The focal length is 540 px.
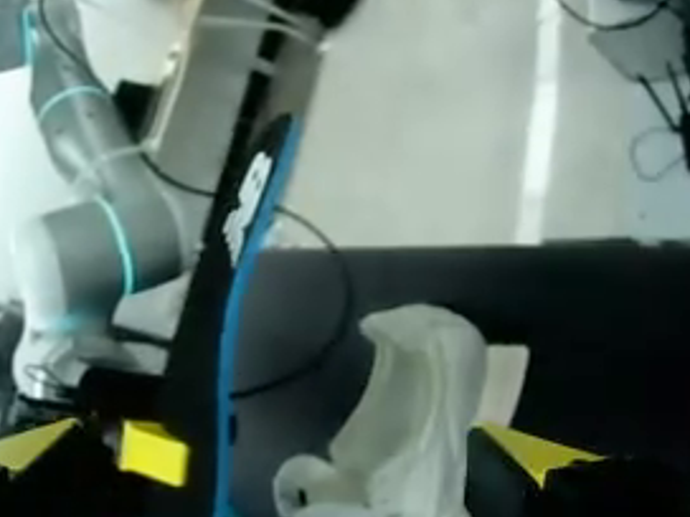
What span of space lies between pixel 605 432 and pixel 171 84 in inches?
103.02

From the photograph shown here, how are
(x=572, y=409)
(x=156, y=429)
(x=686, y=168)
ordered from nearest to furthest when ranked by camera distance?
1. (x=156, y=429)
2. (x=572, y=409)
3. (x=686, y=168)

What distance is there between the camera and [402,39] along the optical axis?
2.196 metres

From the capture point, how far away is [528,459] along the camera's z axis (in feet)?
0.293

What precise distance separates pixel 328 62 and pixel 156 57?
1123 mm

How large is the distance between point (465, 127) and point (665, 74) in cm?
84.8

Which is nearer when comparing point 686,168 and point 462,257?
point 462,257

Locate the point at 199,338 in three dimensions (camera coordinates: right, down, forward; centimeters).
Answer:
(-6.8, 3.8, 24.3)

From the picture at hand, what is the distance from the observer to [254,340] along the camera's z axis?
0.801m

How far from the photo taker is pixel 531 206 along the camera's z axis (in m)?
1.406

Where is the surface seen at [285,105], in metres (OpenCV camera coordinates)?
(-0.344, -0.910, 3.076)

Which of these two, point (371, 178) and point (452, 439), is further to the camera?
point (371, 178)

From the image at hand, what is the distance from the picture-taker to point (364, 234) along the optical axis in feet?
6.837

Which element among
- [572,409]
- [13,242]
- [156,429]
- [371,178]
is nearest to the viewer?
[156,429]

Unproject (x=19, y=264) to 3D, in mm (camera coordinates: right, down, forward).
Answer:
(-293, 9, 421)

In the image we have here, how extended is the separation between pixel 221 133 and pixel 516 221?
7.757 ft

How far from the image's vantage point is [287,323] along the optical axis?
0.728m

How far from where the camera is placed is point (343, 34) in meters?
2.681

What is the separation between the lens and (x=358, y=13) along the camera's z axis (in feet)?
8.567

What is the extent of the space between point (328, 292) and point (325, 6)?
2556 millimetres

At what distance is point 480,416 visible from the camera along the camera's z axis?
37.9 centimetres

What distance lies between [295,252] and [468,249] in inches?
13.44

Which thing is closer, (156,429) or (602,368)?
(156,429)
